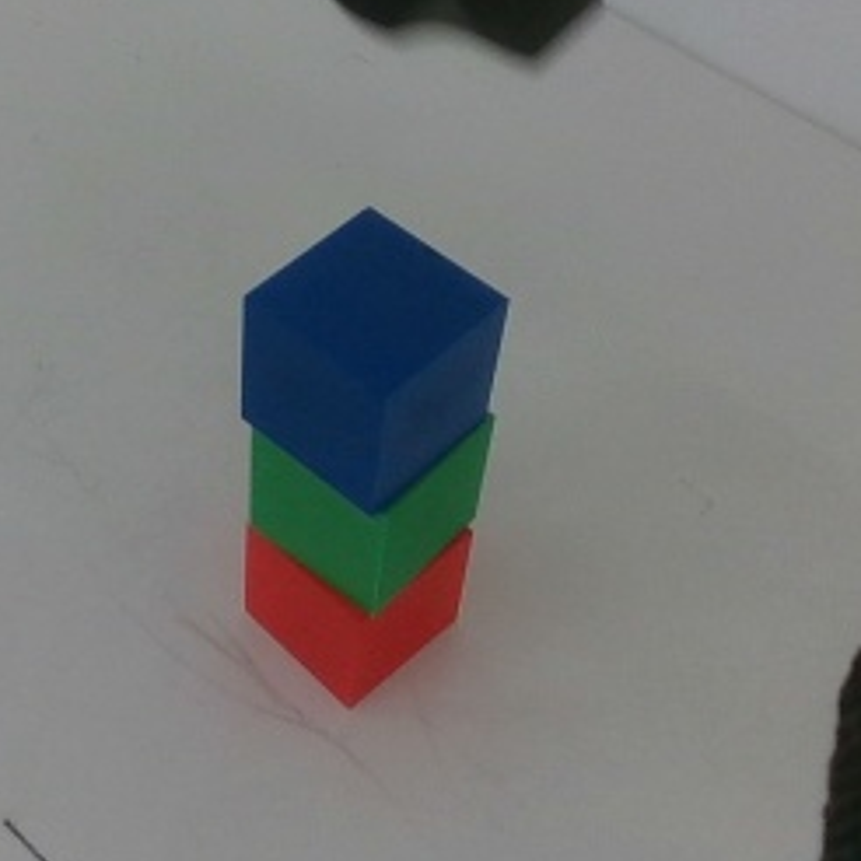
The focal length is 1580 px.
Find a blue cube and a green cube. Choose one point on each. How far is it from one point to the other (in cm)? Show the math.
Blue cube: pixel (372, 323), depth ≈ 40.4 cm
Green cube: pixel (365, 551), depth ≈ 44.2 cm
Gap across the image ≈ 6.4 cm
Depth gap = 44.2 - 40.4 = 3.8 cm
Straight-line distance = √(gap across the image² + depth gap²) = √(6.4² + 3.8²) = 7.4 cm
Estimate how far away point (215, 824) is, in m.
0.476
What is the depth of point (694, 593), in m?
0.537
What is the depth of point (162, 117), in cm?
68.2
